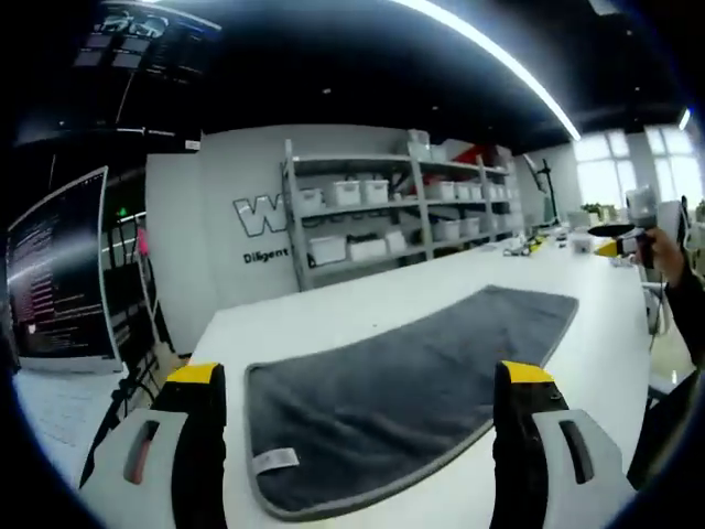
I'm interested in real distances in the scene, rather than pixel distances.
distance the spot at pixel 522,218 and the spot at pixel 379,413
Approx. 5.54 m
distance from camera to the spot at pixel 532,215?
Approx. 4.12 m
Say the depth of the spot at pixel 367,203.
Approx. 2.37 m
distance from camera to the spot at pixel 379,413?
Approx. 0.25 m
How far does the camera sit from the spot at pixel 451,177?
Approx. 3.62 m
